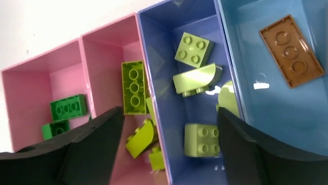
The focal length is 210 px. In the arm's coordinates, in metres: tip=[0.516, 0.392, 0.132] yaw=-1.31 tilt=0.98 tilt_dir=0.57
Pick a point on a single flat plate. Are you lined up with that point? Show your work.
Single flat plate: at (290, 51)
Spot straight below the gripper: (209, 105)
Gap right in the image: about 0.083 m
Gap up in the image: about 0.054 m
Image right, in the arm's axes = (cos(yaw), sin(yaw)) = (cos(-1.31), sin(-1.31)) = (0.258, -0.966)
Image up, in the arm's axes = (-sin(yaw), cos(yaw)) = (0.966, 0.258)
Move = gap right * image right + gap up * image up = 0.083 * (0.258, -0.966) + 0.054 * (0.966, 0.258) = (0.074, -0.066) m
Goal = tip + move = (0.516, 0.392) + (0.074, -0.066) = (0.590, 0.326) m
Distance to move = sqrt(0.074^2 + (-0.066)^2) = 0.099 m
Lined up (within 0.02 m)? 0.099 >= 0.02, so no
